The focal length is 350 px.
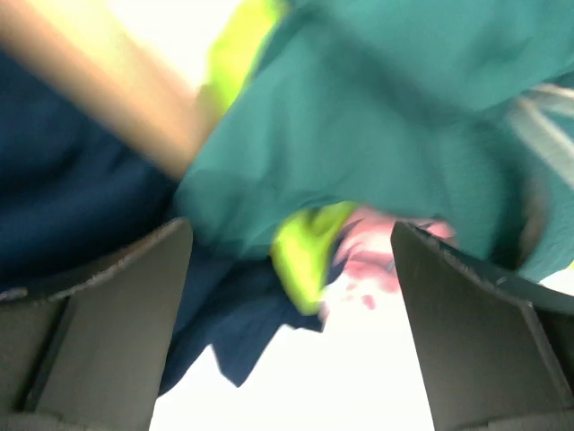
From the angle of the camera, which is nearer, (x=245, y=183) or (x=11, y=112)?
(x=11, y=112)

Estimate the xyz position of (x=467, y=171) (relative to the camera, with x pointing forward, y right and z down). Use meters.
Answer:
(0.241, 0.118, -0.016)

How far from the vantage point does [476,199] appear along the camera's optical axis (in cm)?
24.1

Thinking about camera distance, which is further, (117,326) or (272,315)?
(272,315)

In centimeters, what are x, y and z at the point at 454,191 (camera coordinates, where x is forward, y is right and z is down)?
(24.6, 11.1, -0.3)

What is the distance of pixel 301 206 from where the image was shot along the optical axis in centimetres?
29.6

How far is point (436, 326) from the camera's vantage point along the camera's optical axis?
0.109 metres

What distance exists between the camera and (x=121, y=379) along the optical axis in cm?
9.2

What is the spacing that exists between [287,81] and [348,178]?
3.35 inches

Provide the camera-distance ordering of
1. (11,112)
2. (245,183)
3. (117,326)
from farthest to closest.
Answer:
(245,183) > (11,112) > (117,326)

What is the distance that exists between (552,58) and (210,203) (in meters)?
0.247

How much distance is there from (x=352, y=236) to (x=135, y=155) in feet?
0.584

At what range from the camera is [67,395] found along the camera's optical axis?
7.0cm

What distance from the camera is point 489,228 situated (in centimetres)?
24.0

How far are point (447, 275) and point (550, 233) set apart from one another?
0.490 ft

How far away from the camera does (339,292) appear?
27.2 cm

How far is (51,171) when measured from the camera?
8.67 inches

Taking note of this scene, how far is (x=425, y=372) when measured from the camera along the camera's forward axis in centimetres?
11.7

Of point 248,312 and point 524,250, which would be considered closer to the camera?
point 524,250

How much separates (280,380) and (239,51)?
0.336m

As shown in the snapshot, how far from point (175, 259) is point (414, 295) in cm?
8.9

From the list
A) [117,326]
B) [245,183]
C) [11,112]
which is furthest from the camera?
[245,183]

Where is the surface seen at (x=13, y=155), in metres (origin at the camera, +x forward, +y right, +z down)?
(0.206, -0.170, -0.023)
